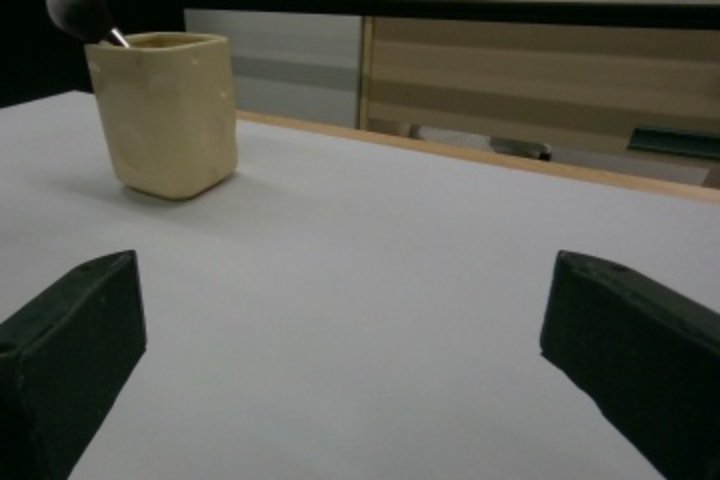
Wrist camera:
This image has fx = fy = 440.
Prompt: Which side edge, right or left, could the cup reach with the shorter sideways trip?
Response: left

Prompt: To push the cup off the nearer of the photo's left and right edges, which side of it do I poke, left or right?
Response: right

